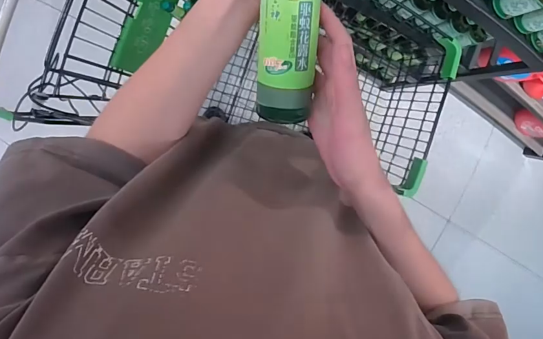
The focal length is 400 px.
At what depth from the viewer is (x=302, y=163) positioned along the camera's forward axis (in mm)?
411

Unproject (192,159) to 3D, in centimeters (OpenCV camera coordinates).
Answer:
(-6.9, -0.9, 34.3)

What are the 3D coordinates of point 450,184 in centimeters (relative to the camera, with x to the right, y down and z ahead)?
(74.2, 6.5, 153.7)

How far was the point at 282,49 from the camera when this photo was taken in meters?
0.305

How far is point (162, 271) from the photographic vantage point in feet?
0.716

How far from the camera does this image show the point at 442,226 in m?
1.553

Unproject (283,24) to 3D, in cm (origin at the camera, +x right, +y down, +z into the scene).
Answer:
(1.0, -11.2, 29.3)

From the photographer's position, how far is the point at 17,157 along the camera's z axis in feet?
0.956

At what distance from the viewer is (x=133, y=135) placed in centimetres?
33.6

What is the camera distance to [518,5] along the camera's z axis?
501mm

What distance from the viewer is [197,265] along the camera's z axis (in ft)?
0.773

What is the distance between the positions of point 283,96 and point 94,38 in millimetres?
503

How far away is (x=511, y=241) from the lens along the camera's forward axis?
5.131ft
